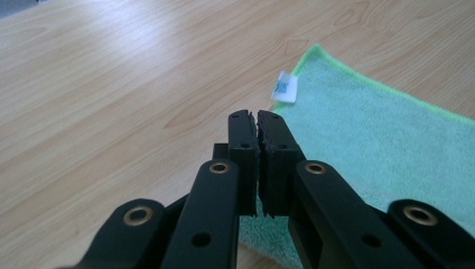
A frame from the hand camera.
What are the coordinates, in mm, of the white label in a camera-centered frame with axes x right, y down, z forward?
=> (38, -33, 198)
